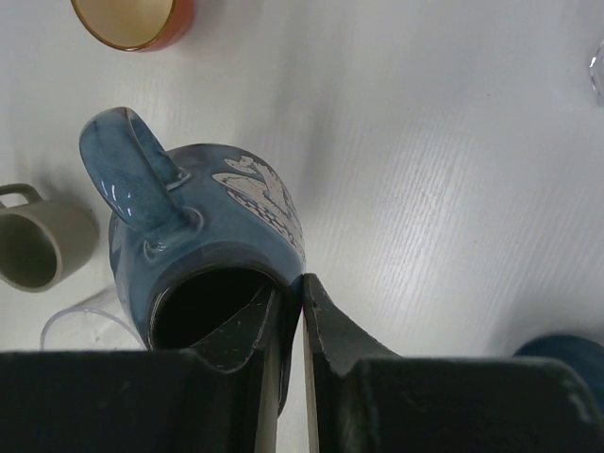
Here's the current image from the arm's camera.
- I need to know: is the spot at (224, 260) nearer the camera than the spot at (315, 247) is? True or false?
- True
